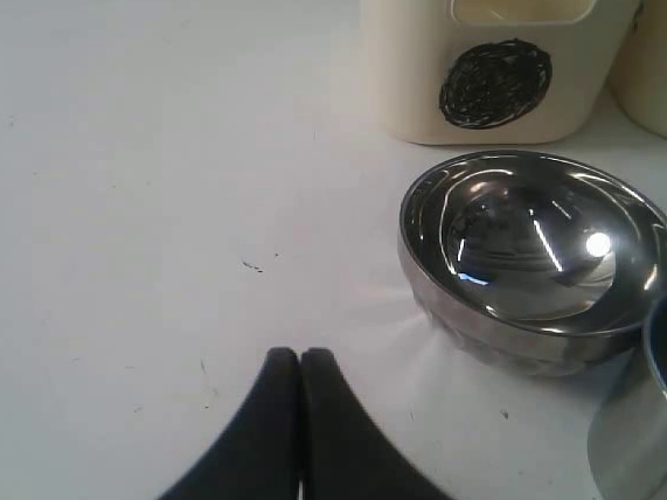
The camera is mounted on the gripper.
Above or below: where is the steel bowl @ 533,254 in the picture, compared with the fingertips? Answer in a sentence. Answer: The steel bowl @ 533,254 appears above the fingertips in the picture.
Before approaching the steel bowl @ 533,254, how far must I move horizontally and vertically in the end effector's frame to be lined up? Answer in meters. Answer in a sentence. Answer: The sideways and vertical offset from the gripper's axis to the steel bowl @ 533,254 is 0.108 metres right and 0.028 metres down.
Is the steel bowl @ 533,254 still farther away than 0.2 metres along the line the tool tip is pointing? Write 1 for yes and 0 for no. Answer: 0
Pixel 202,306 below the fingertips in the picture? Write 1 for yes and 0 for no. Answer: 0.
